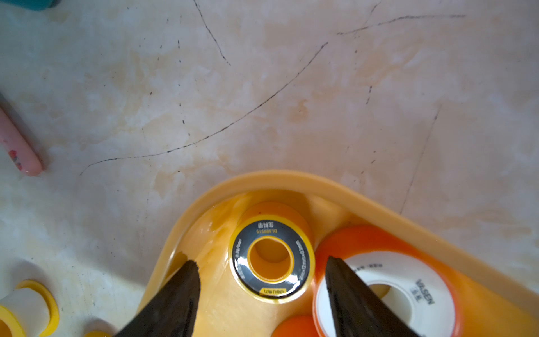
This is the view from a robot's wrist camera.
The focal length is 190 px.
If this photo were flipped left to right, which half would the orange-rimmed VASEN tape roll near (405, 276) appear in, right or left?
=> left
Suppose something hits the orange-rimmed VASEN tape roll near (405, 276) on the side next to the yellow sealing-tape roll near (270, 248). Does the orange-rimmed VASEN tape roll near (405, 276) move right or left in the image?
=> right
